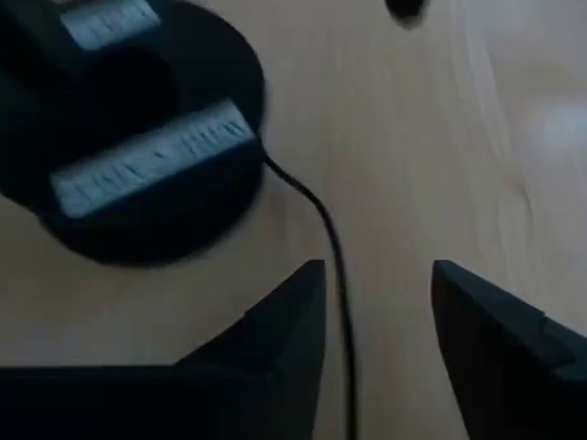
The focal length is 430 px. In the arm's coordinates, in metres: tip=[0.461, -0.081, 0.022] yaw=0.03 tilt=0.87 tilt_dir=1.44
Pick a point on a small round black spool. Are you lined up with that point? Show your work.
Small round black spool: at (183, 68)
Spot straight below the gripper: (364, 297)
Gap right in the image: about -0.054 m
Gap up in the image: about 0.046 m
Image right, in the arm's axes = (cos(yaw), sin(yaw)) = (cos(0.03), sin(0.03)) = (1.000, 0.030)
Image up, in the arm's axes = (-sin(yaw), cos(yaw)) = (-0.030, 1.000)
Move = gap right * image right + gap up * image up = -0.054 * (1.000, 0.030) + 0.046 * (-0.030, 1.000) = (-0.055, 0.044) m
New position = tip + move = (0.461, -0.081) + (-0.055, 0.044) = (0.406, -0.037) m
Length of the move = sqrt((-0.055)^2 + 0.044^2) = 0.070 m
Lined up (within 0.02 m)? 0.070 >= 0.02, so no
